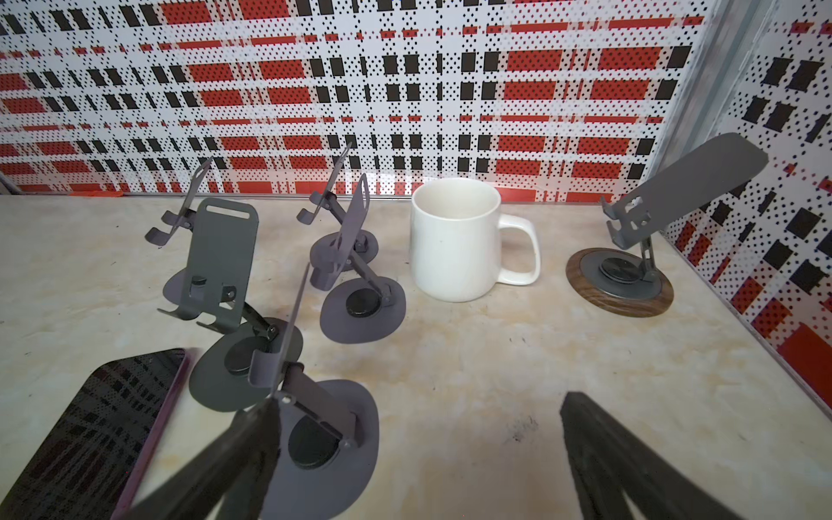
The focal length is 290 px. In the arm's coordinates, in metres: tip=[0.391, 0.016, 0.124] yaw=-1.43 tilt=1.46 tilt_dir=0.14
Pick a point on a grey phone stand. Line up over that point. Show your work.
Grey phone stand: at (619, 280)
Going straight down, the gripper lands: below the image
Gap right in the image ≈ 0.193 m
Gap up in the image ≈ 0.170 m
Image right, in the arm's axes = (cos(yaw), sin(yaw)) = (cos(-1.43), sin(-1.43)) = (0.140, -0.990)
Image up, in the arm's axes = (-sin(yaw), cos(yaw)) = (0.990, 0.140)
Move = gap right × image right + gap up × image up = 0.193 × (0.140, -0.990) + 0.170 × (0.990, 0.140) = (0.195, -0.167) m
New position = tip + move = (0.391, 0.016) + (0.195, -0.167) = (0.586, -0.151) m
Length of the move = √(0.195² + (-0.167)²) = 0.257 m
Lined up before moving (within 0.02 m)? 0.257 ≥ 0.02, so no
